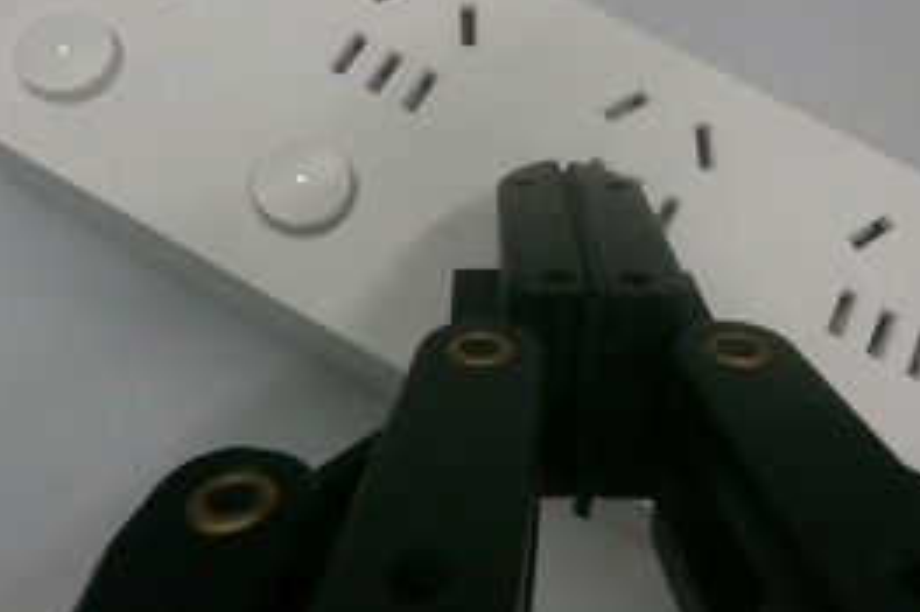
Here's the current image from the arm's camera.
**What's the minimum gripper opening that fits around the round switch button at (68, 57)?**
15 millimeters

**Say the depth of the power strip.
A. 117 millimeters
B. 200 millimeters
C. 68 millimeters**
A

